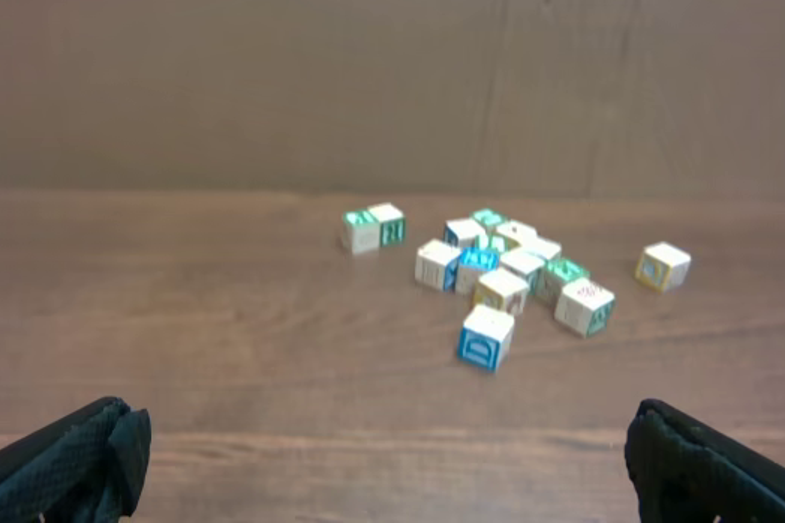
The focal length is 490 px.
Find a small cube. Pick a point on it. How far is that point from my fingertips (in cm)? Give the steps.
Where the fingertips would meet: pixel (363, 426), depth ≈ 9.5 cm
Small cube: pixel (489, 322), depth ≈ 34.9 cm
Forward = object depth − fingertip depth = 34.9 − 9.5 = 25.4 cm
Right of the fingertips ≈ 8.7 cm
Down from the fingertips ≈ 1.5 cm
Distance = √(forward² + right² + down²) = √(25.4² + 8.7² + 1.5²) = 26.9 cm
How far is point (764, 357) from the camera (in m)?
0.367
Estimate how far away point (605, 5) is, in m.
0.526
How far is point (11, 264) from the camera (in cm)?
45.6
